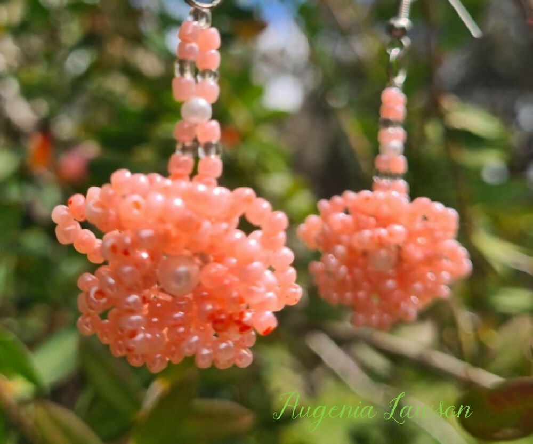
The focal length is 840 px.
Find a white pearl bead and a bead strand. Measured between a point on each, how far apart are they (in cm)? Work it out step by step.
White pearl bead: pixel (178, 274), depth: about 8.5 cm
Bead strand: pixel (198, 86), depth: about 9.6 cm
Gap across the image: about 2.1 cm
Depth gap = 9.6 - 8.5 = 1.1 cm
Straight-line distance = sqrt(gap across the image^2 + depth gap^2) = sqrt(2.1^2 + 1.1^2) = 2.4 cm
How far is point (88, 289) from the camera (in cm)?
8.9
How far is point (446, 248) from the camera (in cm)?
10.3
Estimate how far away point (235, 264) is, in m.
0.088
